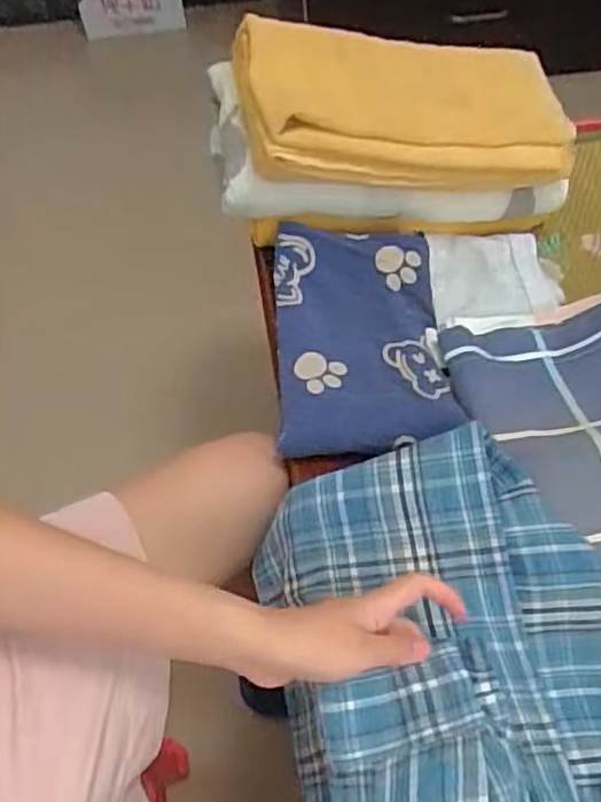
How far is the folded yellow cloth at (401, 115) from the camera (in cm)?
68.7
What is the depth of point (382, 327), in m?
0.628
